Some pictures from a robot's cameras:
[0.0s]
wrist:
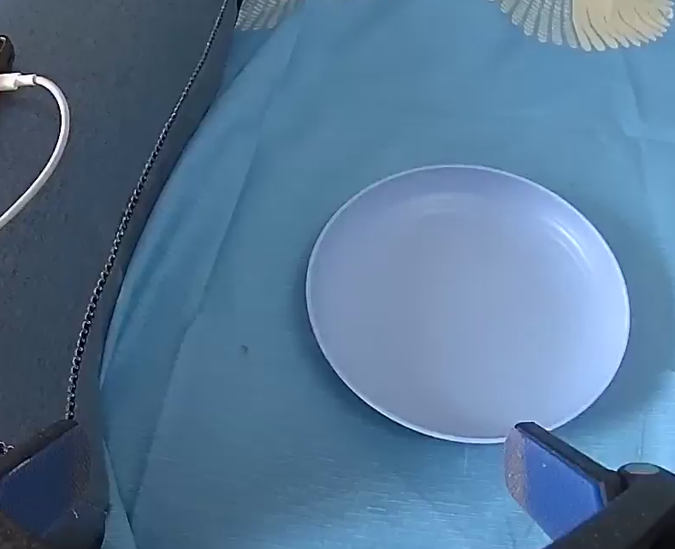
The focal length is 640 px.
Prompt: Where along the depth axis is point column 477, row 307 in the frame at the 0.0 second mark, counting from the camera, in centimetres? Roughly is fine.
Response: ~39 cm

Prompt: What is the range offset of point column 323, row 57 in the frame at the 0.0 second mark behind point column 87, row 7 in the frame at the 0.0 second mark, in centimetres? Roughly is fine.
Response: ~16 cm

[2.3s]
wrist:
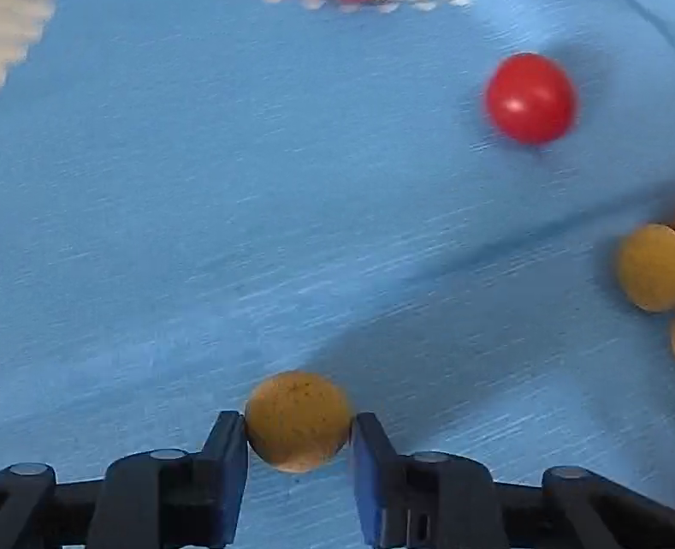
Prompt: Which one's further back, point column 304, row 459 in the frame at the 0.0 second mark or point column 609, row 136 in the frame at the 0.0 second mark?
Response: point column 609, row 136 in the frame at the 0.0 second mark

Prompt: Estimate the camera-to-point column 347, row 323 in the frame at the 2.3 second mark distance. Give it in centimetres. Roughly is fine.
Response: ~19 cm

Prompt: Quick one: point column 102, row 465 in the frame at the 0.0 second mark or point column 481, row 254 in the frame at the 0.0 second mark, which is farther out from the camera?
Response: point column 481, row 254 in the frame at the 0.0 second mark

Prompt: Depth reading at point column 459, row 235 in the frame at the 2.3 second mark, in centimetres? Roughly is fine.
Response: ~20 cm

